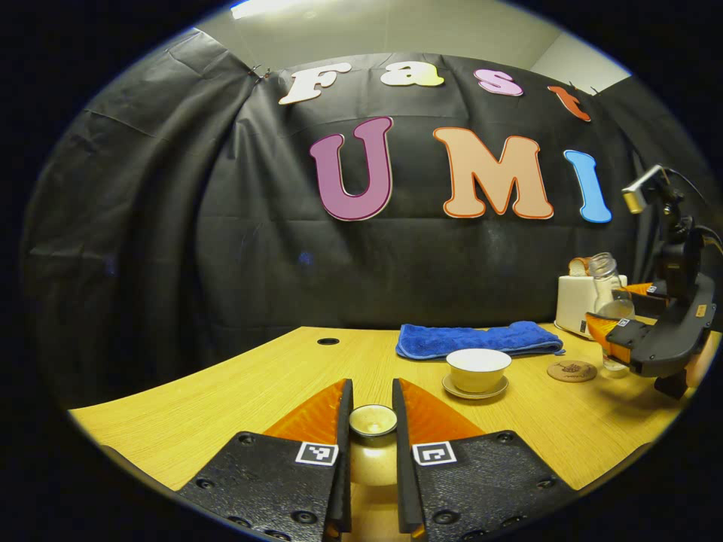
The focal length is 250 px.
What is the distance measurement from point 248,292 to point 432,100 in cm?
90.1

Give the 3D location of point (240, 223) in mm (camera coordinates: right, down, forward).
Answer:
(-352, -156, 627)

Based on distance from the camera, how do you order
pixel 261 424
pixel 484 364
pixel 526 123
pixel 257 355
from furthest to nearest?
pixel 526 123
pixel 257 355
pixel 484 364
pixel 261 424

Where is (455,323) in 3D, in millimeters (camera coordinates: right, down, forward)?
(254, 162, 605)

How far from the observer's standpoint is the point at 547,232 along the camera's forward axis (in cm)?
51.8

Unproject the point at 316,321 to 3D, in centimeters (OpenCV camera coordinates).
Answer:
(-13.5, 17.1, 69.5)

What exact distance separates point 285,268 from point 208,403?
0.52 m

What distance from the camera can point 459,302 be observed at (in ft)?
1.97

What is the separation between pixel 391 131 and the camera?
60.7 cm

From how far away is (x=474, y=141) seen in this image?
21.03 inches

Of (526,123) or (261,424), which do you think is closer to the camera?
(261,424)

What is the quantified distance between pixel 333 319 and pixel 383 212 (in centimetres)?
37.2

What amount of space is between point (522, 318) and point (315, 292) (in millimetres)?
603

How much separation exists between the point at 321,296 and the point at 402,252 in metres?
0.27

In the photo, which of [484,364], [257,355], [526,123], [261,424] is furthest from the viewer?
[526,123]

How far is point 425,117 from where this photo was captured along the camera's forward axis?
58.4cm

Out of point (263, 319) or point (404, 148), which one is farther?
point (263, 319)

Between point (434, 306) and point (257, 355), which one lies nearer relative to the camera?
point (257, 355)

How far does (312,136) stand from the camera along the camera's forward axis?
670 millimetres

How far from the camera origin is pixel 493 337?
1.299 ft

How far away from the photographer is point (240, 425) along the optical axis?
0.574 feet

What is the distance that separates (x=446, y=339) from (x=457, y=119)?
0.71m

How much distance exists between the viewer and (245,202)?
642 millimetres
